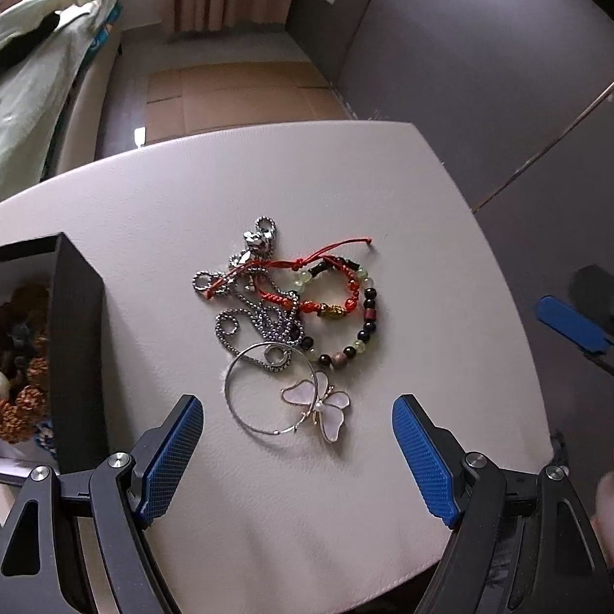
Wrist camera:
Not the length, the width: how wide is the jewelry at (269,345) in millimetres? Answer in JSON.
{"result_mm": 52}

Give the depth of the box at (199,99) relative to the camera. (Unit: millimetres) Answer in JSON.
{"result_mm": 776}

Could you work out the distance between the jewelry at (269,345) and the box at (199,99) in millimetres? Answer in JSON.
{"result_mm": 1008}

